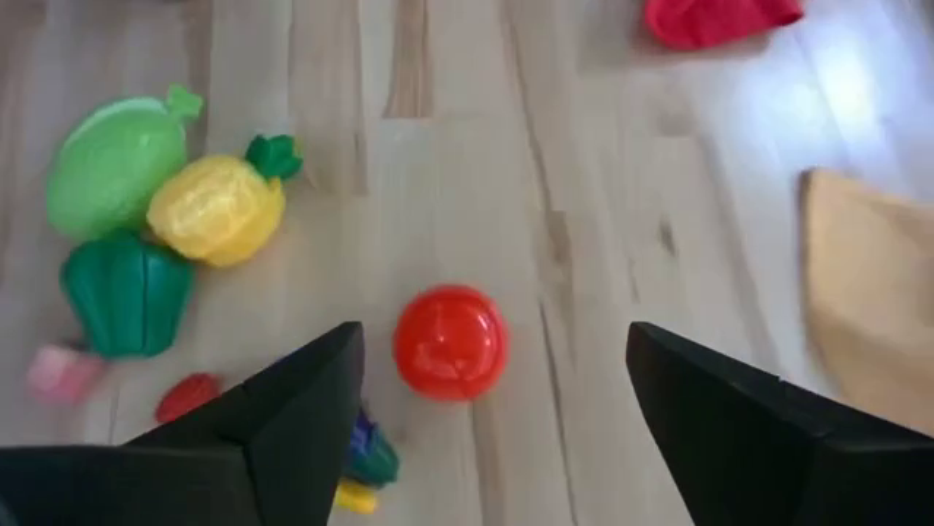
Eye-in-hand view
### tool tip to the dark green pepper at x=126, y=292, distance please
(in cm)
The Euclidean distance from the gripper fingertips to the dark green pepper at x=126, y=292 is 17.3cm.

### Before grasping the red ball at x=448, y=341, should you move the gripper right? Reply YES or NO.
NO

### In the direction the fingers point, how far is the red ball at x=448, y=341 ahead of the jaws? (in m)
In the pointing direction, the distance still to close between the jaws and the red ball at x=448, y=341 is 0.087m.

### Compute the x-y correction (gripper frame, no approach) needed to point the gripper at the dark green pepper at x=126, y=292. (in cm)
To line the gripper up with the dark green pepper at x=126, y=292 in its own frame, it should move 15.0cm left and 2.5cm down.

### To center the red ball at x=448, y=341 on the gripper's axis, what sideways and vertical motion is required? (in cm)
To line the gripper up with the red ball at x=448, y=341 in its own frame, it should move 1.7cm left and 5.0cm down.

